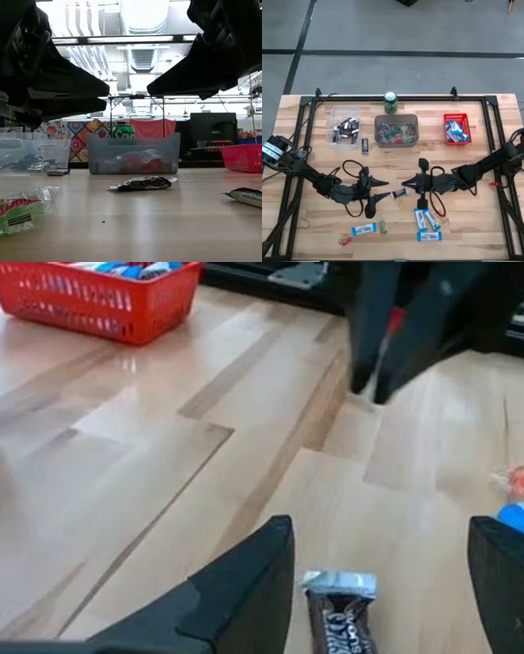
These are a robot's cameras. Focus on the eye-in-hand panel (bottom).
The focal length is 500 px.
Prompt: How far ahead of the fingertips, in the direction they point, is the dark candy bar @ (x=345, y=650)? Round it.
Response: 5 centimeters.

